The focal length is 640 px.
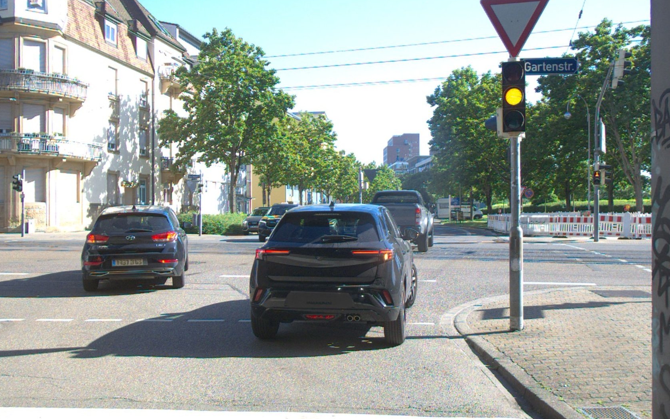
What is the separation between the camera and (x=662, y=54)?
4238 millimetres

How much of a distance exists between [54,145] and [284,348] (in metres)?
33.3

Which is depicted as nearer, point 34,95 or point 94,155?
point 34,95

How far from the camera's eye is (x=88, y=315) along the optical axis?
914 centimetres

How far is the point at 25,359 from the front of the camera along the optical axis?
263 inches

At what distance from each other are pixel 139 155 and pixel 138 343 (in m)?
41.5

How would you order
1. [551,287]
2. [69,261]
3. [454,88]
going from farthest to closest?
[454,88] → [69,261] → [551,287]

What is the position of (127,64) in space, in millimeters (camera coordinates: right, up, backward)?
(-14496, 9664, -44754)

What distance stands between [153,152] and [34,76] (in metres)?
14.3

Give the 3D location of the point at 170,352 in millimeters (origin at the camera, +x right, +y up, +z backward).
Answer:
(-1769, -1465, -6898)

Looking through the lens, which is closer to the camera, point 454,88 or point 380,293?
point 380,293

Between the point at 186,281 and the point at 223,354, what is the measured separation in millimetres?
5235

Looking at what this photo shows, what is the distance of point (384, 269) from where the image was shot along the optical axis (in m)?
6.74

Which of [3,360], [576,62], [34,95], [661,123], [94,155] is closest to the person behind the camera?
[661,123]

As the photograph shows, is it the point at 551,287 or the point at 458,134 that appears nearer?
the point at 551,287

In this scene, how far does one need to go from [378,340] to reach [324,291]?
3.09 ft

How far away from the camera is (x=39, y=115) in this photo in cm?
3636

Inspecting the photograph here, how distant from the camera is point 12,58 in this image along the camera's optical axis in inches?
1390

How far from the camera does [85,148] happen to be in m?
39.7

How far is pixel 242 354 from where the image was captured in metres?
6.82

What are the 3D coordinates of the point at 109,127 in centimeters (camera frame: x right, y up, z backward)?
(-1506, 520, -4284)

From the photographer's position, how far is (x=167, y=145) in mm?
43497

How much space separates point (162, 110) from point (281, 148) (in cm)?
1065
